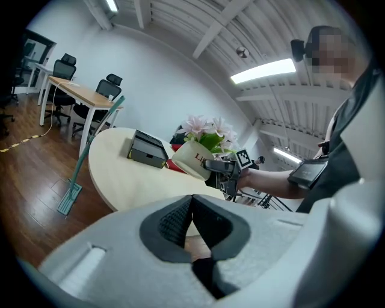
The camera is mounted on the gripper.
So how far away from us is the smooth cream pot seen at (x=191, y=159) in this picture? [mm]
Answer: Around 232 millimetres.
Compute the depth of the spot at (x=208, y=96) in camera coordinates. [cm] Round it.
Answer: Around 226 centimetres.
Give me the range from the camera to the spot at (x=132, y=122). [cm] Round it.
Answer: Around 200 centimetres.
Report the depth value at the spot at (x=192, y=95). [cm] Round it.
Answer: Around 215 centimetres.
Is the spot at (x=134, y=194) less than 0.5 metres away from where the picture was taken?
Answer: Yes.
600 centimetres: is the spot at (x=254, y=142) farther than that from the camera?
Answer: No.
